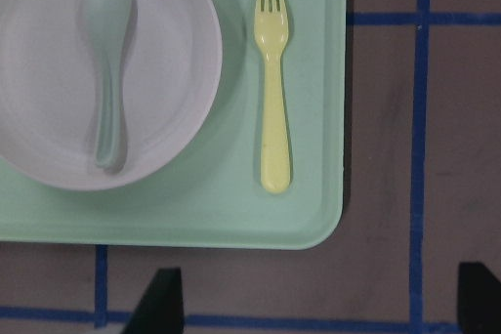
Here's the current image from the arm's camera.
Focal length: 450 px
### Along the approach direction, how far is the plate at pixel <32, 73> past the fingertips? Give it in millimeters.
About 193 millimeters.

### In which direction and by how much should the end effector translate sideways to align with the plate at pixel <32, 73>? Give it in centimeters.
Left by 20.6 centimeters.

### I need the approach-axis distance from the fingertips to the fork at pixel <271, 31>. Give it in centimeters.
About 18.9 centimeters.

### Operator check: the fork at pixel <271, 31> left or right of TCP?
Left.

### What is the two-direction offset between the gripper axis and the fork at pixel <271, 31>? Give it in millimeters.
Left by 22 millimeters; up by 99 millimeters.

